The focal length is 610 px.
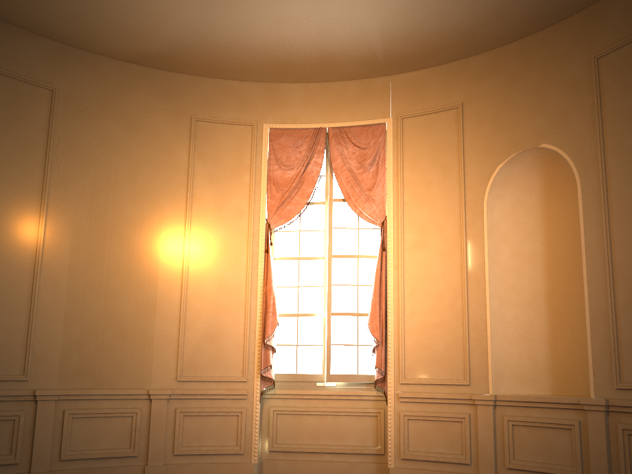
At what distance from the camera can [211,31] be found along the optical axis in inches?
234

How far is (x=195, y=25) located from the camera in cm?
585

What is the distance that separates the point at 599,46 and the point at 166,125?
4.28 metres

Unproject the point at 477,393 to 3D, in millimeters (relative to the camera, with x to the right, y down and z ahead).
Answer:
(1498, 1447, 5522)

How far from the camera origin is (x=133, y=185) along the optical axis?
6.34m

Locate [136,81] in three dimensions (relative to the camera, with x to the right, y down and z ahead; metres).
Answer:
(-1.89, -1.64, 6.57)

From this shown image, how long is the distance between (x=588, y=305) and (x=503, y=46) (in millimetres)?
2699

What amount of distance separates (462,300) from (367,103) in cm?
242

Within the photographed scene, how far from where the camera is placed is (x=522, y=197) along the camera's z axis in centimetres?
596

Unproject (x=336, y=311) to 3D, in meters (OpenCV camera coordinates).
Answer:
(0.22, 0.79, 6.39)

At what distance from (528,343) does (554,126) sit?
6.63 feet

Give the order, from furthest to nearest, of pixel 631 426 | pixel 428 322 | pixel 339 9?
pixel 428 322 > pixel 339 9 > pixel 631 426

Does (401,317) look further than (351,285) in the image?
No

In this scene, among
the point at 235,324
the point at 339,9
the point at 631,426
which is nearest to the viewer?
the point at 631,426

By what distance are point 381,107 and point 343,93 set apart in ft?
1.57

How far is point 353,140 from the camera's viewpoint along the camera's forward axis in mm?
6643

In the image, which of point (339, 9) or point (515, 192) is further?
point (515, 192)

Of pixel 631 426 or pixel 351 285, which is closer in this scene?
pixel 631 426

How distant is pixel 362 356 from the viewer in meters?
6.29

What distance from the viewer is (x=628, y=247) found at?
4.71m

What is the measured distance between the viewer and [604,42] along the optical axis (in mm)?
5162

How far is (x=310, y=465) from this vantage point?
6.15 meters

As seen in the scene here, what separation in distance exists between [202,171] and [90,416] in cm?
269
